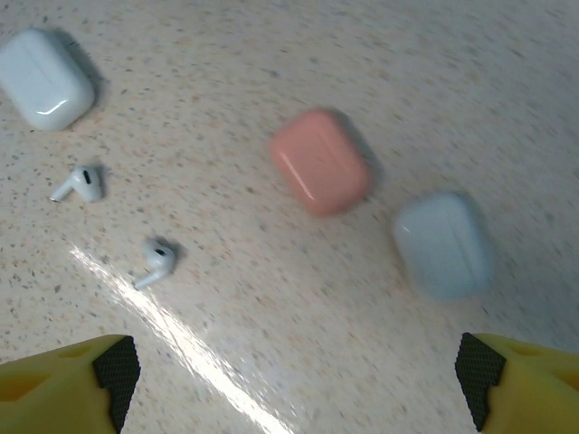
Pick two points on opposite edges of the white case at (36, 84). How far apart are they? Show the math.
Real size ≈ 4.4 cm
Edges: (14, 102), (72, 57)
Size in pixels = √((72 - 14)² + (102 - 57)²) = 73 px
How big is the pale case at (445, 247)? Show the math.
Real size ≈ 5.8 cm
Edges: (426, 195), (463, 295)
Size in pixels = √((463 - 426)² + (295 - 195)²) = 107 px
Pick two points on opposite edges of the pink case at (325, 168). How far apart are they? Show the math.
Real size ≈ 5.9 cm
Edges: (294, 119), (349, 206)
Size in pixels = √((349 - 294)² + (206 - 119)²) = 103 px
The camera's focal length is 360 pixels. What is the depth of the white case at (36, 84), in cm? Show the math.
Distance = focal length × real size / size in pixels = 360 × 4.4 / 73 = 21.7 cm
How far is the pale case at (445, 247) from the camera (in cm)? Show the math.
Distance = focal length × real size / size in pixels = 360 × 5.8 / 107 = 19.5 cm
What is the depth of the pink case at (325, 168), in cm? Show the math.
Distance = focal length × real size / size in pixels = 360 × 5.9 / 103 = 20.6 cm
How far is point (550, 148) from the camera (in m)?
0.212
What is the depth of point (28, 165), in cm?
22.5
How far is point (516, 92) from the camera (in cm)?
21.4
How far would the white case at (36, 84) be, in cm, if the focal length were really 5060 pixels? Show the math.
Distance = focal length × real size / size in pixels = 5060 × 4.4 / 73 = 305.0 cm
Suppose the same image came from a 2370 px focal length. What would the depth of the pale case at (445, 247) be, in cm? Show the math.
Distance = focal length × real size / size in pixels = 2370 × 5.8 / 107 = 128.5 cm
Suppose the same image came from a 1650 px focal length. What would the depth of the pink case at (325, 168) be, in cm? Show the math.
Distance = focal length × real size / size in pixels = 1650 × 5.9 / 103 = 94.5 cm
